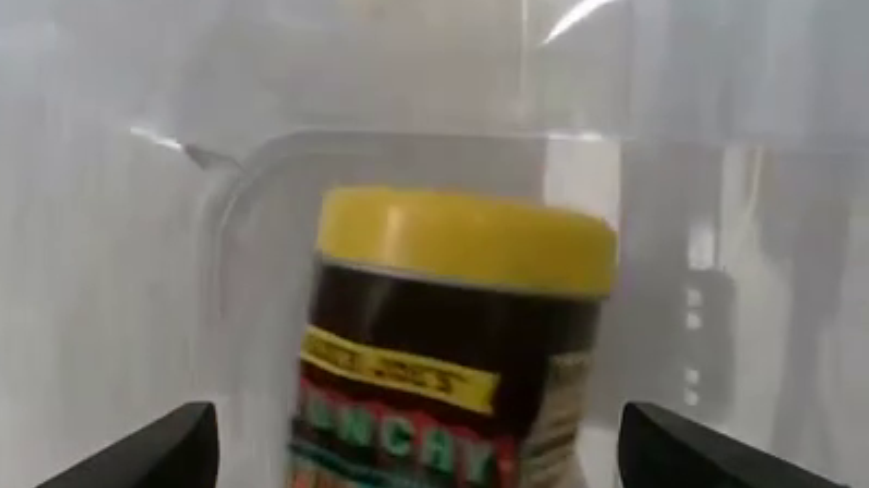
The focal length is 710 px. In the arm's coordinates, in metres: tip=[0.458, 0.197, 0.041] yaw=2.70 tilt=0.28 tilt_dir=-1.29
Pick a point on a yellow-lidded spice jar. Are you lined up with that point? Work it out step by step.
Yellow-lidded spice jar: at (447, 441)
Where the gripper would land: (426, 438)
Gap right in the image ≈ 0.005 m
Gap up in the image ≈ 0.003 m
Image right, in the arm's axes = (cos(yaw), sin(yaw)) = (cos(2.70), sin(2.70)) = (-0.904, 0.427)
Image up, in the arm's axes = (-sin(yaw), cos(yaw)) = (-0.427, -0.904)
Move = gap right * image right + gap up * image up = 0.005 * (-0.904, 0.427) + 0.003 * (-0.427, -0.904) = (-0.006, -0.001) m
Target = tip + move = (0.458, 0.197) + (-0.006, -0.001) = (0.452, 0.196) m
Length of the move = sqrt((-0.006)^2 + (-0.001)^2) = 0.006 m
Lined up (within 0.02 m)? 0.006 < 0.02, so yes
